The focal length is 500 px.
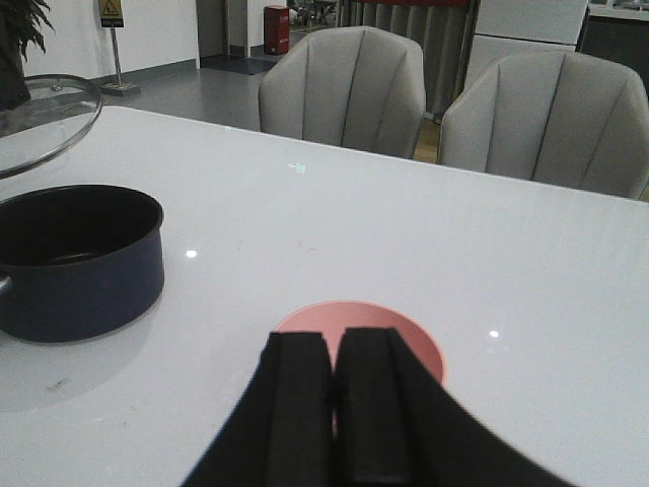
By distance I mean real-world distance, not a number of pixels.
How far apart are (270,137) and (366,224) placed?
408mm

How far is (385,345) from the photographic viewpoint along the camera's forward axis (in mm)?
105

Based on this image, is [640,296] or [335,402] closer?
[335,402]

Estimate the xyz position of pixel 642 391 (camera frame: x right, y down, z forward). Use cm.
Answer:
(28.0, 13.9, 43.9)

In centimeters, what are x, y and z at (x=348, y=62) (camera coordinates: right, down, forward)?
(7.6, -48.2, 142.9)

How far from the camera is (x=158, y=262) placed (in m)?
0.493

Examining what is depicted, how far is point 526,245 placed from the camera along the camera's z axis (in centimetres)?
66.6

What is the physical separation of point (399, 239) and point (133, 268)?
343 millimetres

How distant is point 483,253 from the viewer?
64.0 cm

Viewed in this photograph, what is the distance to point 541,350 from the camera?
47.9cm

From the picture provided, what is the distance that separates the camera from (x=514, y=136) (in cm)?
127.0

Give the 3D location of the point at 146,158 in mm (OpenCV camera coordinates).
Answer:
(-304, -126, 870)

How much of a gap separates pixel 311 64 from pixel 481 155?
54.2 cm

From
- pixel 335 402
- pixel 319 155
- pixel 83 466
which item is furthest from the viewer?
pixel 319 155

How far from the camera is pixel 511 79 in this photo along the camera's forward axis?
1.250 meters

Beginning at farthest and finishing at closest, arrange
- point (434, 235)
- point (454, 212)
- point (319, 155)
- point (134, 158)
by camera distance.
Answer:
point (319, 155)
point (134, 158)
point (454, 212)
point (434, 235)

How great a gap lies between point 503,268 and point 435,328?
16.3 cm

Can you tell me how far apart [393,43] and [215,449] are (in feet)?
4.702

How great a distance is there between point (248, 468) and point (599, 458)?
39.8 cm

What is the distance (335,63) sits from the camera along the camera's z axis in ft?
4.693

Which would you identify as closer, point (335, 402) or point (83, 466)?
point (335, 402)

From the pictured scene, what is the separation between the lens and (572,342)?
19.41 inches
